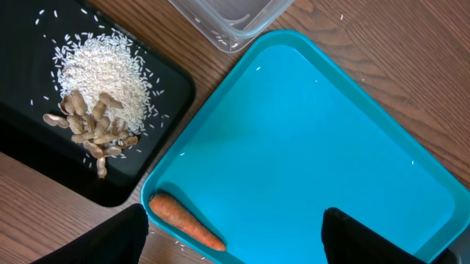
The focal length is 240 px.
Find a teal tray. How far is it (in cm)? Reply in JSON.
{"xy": [291, 149], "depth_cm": 31.8}
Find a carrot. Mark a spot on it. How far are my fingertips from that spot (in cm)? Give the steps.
Where the fingertips would meet: at (233, 217), depth ≈ 9.5 cm
Carrot: at (167, 208), depth ≈ 29.6 cm
Forward = object depth - fingertip depth = 29.6 - 9.5 = 20.1 cm
Right of the fingertips ≈ -8.4 cm
Down from the fingertips ≈ 6.1 cm
Distance = sqrt(forward^2 + right^2 + down^2) = sqrt(20.1^2 + (-8.4)^2 + 6.1^2) = 22.6 cm
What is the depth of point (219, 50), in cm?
28.6
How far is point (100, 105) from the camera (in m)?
0.281
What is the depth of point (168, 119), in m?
0.297
